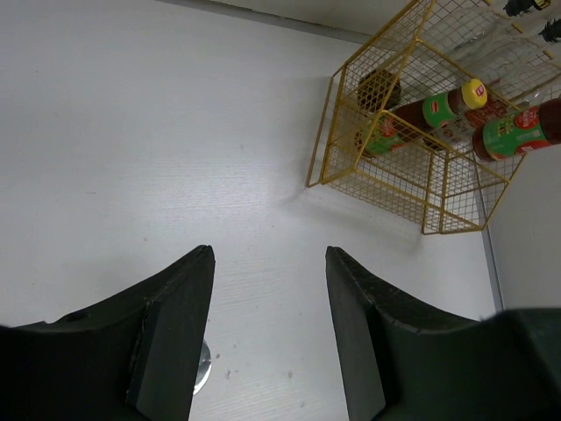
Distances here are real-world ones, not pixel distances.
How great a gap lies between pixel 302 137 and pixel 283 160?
56 millimetres

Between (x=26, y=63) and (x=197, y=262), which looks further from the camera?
(x=26, y=63)

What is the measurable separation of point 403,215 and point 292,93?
0.286 m

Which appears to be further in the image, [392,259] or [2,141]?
[392,259]

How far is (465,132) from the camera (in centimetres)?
53.8

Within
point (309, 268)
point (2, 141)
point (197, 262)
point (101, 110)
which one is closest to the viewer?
point (197, 262)

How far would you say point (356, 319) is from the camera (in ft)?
0.290

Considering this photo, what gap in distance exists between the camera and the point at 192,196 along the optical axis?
0.452 metres

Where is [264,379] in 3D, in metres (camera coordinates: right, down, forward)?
(-0.025, 0.218, 0.455)

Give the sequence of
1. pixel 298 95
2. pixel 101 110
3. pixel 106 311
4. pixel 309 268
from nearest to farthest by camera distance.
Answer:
1. pixel 106 311
2. pixel 101 110
3. pixel 309 268
4. pixel 298 95

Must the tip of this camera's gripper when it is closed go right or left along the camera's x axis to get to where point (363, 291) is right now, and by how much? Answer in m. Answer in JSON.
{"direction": "right", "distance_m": 0.027}

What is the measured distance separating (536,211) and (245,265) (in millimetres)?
602

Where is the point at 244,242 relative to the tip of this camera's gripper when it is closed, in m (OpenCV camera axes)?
(-0.048, 0.021, 0.324)

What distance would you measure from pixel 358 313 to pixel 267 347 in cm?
41.0

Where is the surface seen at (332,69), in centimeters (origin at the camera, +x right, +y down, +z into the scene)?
(8.7, -25.4, 59.6)

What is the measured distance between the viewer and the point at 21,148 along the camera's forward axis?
0.377m

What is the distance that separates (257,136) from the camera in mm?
508

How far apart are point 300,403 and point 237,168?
0.338m

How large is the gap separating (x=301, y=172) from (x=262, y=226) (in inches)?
4.34

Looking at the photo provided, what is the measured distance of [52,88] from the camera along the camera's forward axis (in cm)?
40.0

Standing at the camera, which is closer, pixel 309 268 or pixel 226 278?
pixel 226 278

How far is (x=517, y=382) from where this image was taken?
0.034 m

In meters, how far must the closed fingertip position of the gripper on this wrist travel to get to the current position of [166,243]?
0.313

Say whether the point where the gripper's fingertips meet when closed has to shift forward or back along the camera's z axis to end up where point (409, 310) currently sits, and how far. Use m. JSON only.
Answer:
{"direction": "back", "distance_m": 0.072}

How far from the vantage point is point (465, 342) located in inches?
1.66

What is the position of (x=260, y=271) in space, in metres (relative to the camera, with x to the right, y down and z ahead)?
(-0.031, 0.078, 0.477)

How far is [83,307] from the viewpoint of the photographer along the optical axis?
0.380 meters
